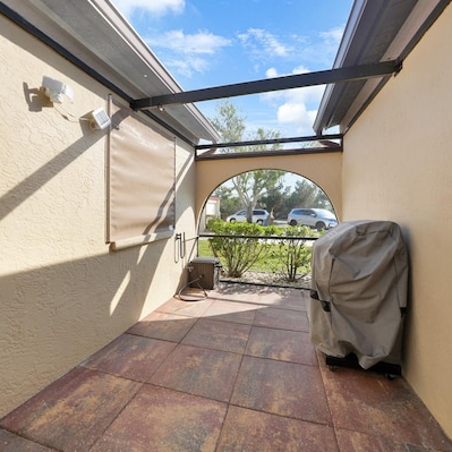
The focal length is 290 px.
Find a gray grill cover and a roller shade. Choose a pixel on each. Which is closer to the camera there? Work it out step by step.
Gray grill cover: pixel (359, 291), depth ≈ 220.6 cm
Roller shade: pixel (141, 181), depth ≈ 295.5 cm
Comparison: 220.6 < 295.5
Answer: gray grill cover
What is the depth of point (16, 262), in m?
1.947
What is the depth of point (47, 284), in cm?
211.0
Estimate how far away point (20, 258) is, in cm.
196.8
